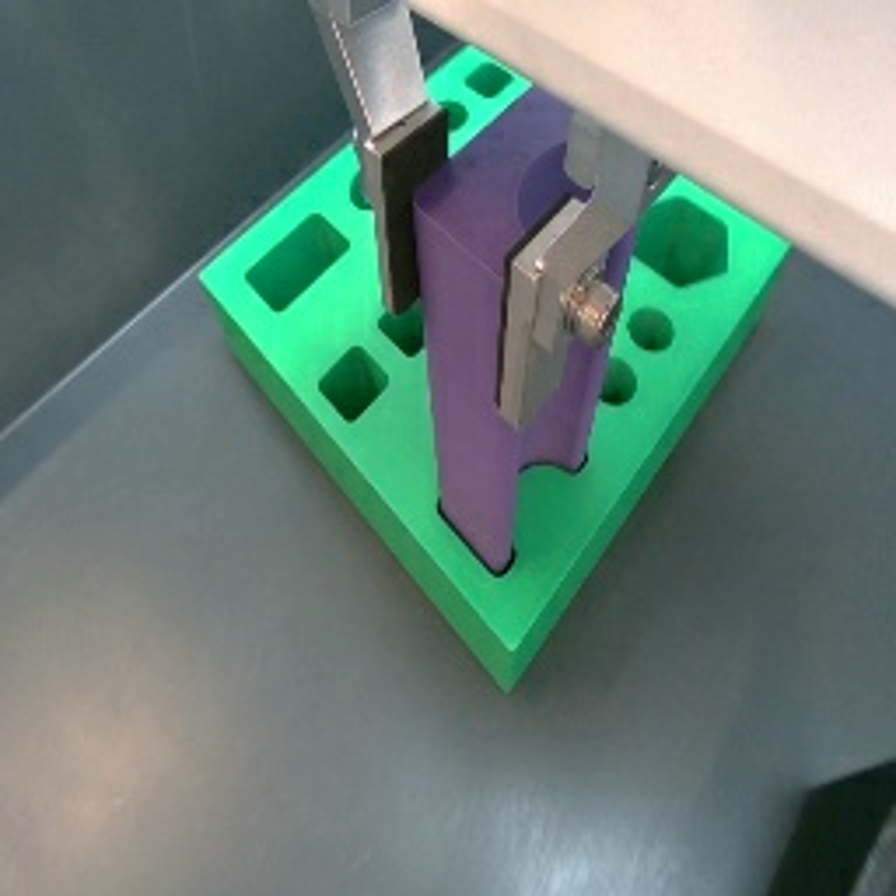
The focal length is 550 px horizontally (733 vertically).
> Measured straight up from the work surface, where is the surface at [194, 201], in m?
0.025m
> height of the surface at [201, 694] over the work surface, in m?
0.000m
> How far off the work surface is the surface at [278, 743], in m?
0.000m
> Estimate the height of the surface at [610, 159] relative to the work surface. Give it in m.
0.190m
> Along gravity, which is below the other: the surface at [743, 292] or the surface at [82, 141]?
the surface at [743, 292]
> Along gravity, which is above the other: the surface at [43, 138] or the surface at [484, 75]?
the surface at [43, 138]
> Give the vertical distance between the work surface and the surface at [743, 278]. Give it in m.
0.050m
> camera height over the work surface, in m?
0.252m
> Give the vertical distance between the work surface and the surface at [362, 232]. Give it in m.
0.051m
